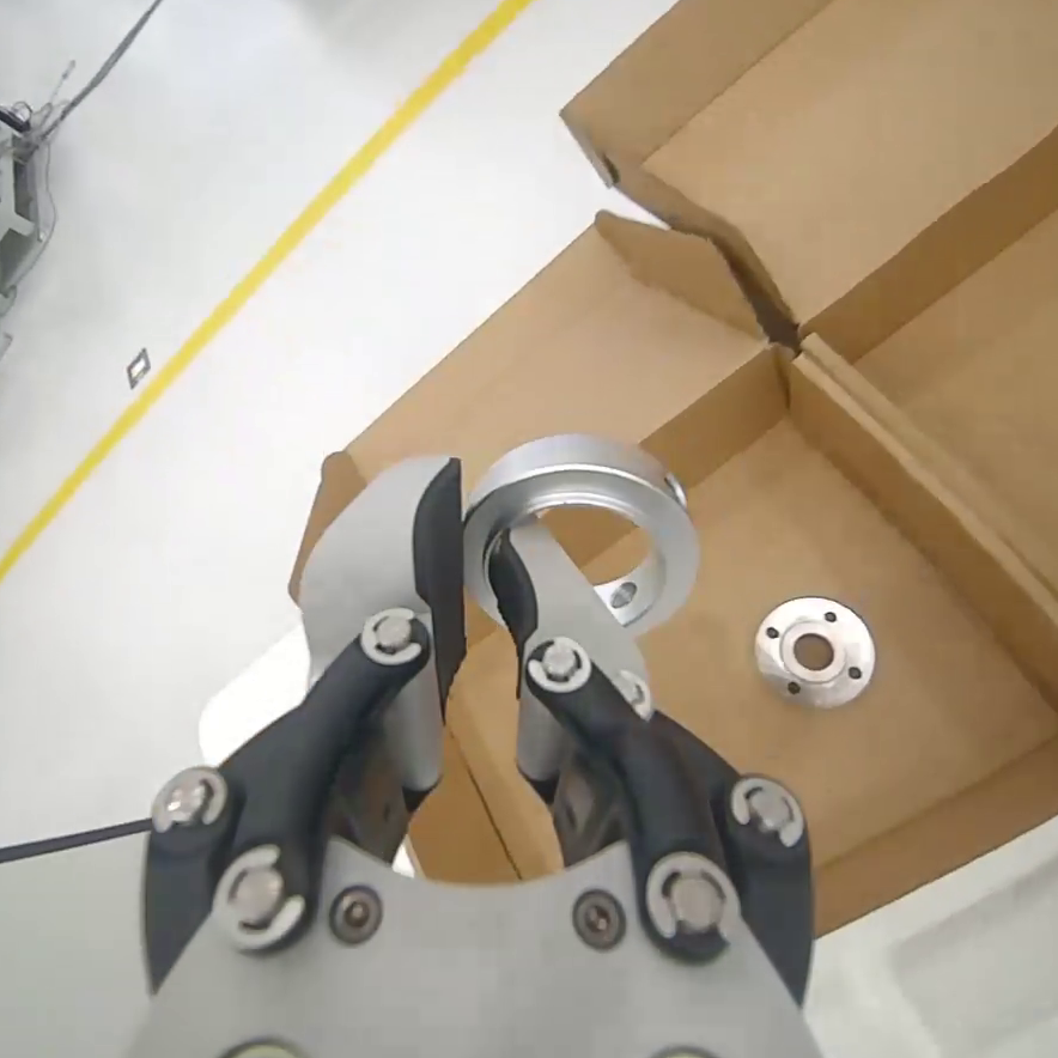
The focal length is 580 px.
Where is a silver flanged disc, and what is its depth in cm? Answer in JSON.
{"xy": [813, 651], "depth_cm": 29.8}
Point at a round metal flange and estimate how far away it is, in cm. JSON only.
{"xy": [569, 470], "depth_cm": 10.9}
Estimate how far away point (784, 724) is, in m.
0.300
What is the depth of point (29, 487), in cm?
238.3
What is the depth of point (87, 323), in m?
2.426
